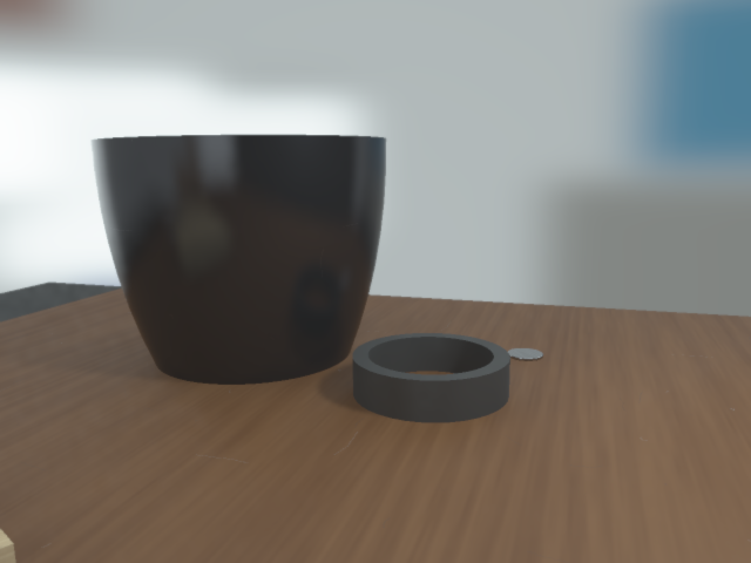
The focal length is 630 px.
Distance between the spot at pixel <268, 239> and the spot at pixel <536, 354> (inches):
8.3
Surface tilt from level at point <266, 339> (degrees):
73
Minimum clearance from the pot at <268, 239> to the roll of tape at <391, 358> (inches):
0.9
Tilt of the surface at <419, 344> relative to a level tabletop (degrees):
90
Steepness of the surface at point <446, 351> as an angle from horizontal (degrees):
90
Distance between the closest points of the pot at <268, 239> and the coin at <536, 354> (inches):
4.3
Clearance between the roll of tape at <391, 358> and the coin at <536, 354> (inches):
1.6
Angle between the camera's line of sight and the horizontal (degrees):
11
